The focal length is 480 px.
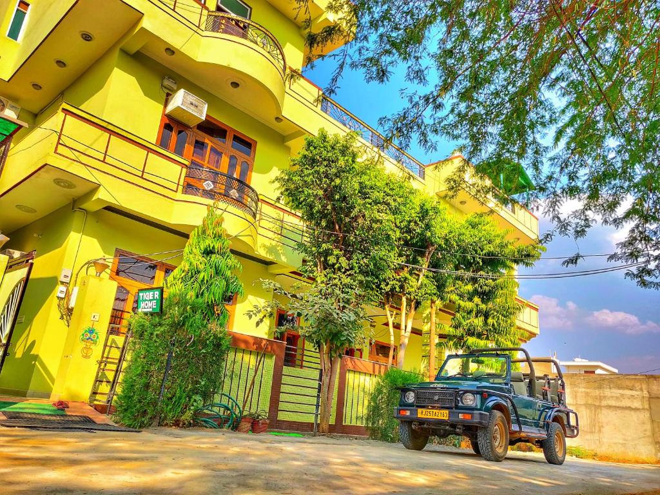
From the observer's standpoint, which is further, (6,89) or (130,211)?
(6,89)

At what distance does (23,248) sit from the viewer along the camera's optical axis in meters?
13.4

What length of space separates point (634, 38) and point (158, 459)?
7.37 metres

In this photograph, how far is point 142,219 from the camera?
39.7 ft

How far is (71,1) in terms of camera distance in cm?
1133

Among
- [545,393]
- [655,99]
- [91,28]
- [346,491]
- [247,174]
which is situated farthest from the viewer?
[247,174]

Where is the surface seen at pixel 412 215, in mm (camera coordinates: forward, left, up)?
(14391, -2501, 963)

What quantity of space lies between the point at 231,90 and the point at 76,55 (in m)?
4.17

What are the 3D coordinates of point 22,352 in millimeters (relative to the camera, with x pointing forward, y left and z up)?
(11234, 7254, -2469)

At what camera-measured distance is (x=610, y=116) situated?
23.1 feet

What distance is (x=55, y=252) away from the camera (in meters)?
11.6

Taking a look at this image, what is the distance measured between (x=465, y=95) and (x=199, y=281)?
218 inches

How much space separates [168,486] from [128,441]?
7.91 feet

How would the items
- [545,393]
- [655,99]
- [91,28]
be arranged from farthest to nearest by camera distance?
[91,28], [545,393], [655,99]

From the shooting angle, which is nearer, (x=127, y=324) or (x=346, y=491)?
(x=346, y=491)

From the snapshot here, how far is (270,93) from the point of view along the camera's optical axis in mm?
13969

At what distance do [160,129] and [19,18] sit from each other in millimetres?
6656

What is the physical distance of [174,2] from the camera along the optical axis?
502 inches

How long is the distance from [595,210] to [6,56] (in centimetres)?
1623

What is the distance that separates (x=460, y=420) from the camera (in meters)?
7.75

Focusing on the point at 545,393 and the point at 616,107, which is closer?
the point at 616,107

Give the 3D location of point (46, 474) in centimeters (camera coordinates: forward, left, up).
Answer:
(295, 176, -141)

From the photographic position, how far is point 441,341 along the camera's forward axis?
19141mm
